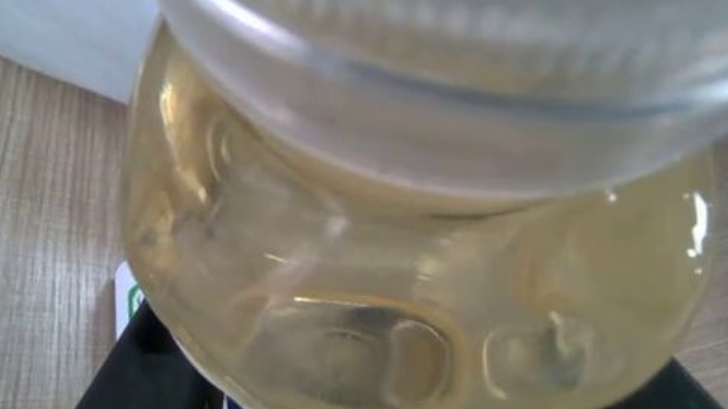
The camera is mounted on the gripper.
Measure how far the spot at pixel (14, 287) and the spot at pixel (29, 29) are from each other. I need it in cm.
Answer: 11.9
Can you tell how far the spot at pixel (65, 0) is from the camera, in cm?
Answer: 19.7
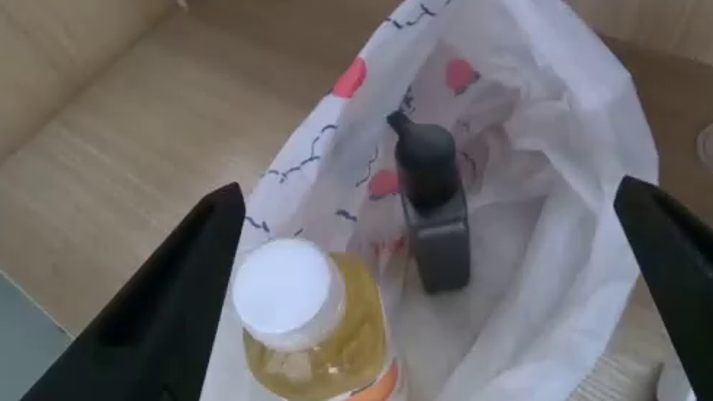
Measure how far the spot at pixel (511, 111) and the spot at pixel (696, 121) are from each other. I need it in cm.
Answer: 16.9
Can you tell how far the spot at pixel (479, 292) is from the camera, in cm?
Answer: 32.4
